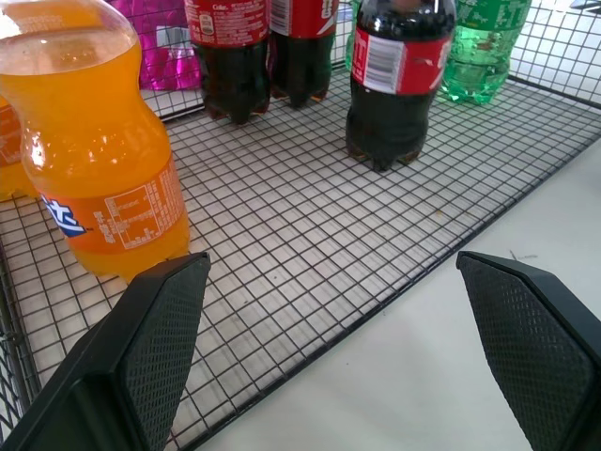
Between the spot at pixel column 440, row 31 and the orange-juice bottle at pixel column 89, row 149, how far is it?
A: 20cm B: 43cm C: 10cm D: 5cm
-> A: 20cm
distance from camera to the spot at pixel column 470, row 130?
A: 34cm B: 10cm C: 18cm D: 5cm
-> A: 34cm
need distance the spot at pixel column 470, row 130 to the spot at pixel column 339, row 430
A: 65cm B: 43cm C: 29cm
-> C: 29cm
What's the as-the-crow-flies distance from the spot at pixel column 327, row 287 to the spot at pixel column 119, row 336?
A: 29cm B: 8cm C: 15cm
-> C: 15cm
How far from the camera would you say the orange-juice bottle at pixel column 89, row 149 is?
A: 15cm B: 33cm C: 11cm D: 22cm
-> A: 15cm
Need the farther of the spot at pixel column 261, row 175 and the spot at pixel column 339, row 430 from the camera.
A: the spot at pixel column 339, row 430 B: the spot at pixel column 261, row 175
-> B: the spot at pixel column 261, row 175
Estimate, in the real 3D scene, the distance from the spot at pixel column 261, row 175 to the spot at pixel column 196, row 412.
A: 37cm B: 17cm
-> B: 17cm
